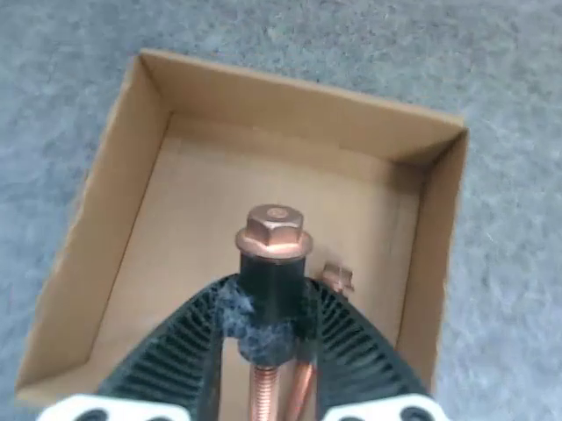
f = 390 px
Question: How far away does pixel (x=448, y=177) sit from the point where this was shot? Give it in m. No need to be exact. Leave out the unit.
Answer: 0.18

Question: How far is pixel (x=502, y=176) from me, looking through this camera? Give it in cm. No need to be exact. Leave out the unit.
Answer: 22

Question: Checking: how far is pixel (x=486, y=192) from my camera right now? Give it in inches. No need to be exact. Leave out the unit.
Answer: 9

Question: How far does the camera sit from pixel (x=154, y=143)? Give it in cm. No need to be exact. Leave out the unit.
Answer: 22

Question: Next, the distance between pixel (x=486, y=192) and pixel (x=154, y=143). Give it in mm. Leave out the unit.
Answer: 185

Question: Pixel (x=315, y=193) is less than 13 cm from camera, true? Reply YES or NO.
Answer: NO

